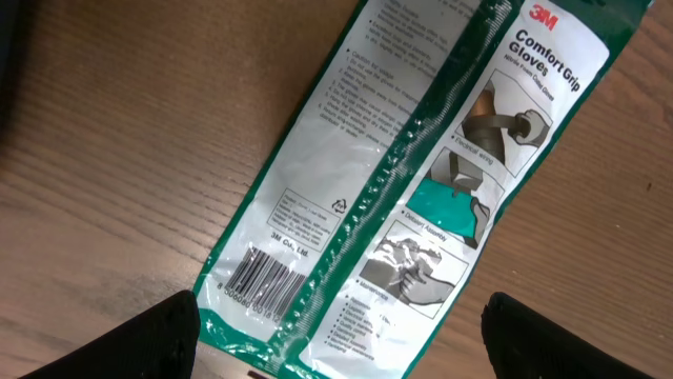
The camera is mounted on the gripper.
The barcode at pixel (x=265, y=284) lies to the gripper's left.
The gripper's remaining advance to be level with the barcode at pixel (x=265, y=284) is 7.7 centimeters.
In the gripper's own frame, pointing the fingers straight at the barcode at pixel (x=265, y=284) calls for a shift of 4.1 centimeters to the left and 6.0 centimeters down.
